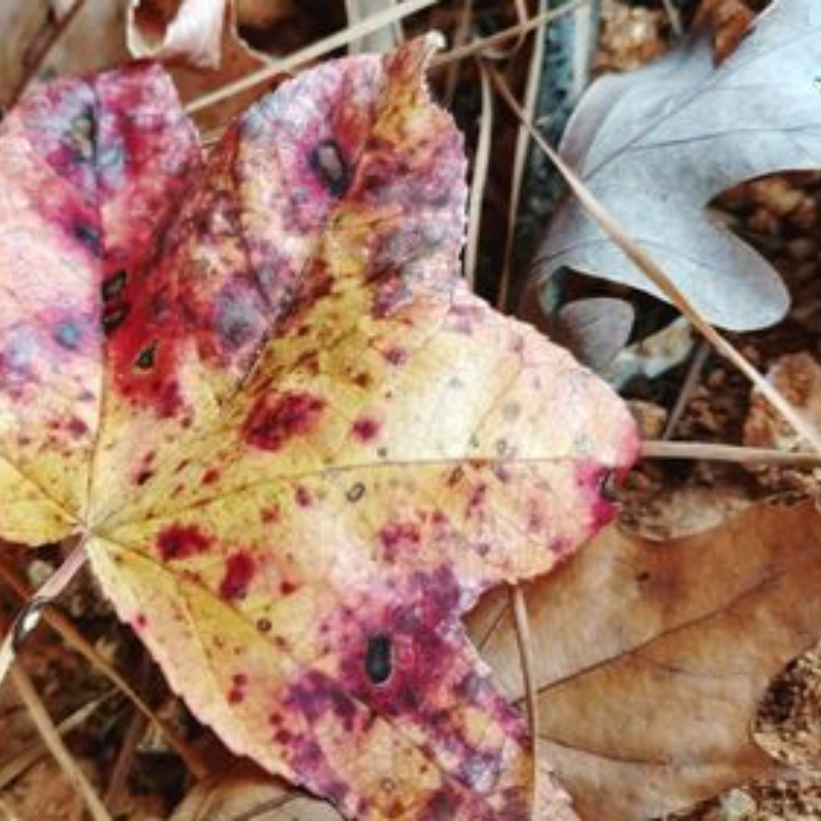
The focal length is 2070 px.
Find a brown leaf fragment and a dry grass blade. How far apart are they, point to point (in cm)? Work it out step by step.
Brown leaf fragment: pixel (676, 653), depth: about 23.4 cm
Dry grass blade: pixel (527, 688), depth: about 23.8 cm
Gap in the image plane: about 1.7 cm
Depth gap = 23.8 - 23.4 = 0.4 cm
Distance = sqrt(gap in the image plane^2 + depth gap^2) = sqrt(1.7^2 + 0.4^2) = 1.7 cm
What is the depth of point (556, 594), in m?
0.242
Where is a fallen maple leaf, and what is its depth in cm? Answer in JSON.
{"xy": [238, 410], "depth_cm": 23.7}
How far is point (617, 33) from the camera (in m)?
0.284
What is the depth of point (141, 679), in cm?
26.0
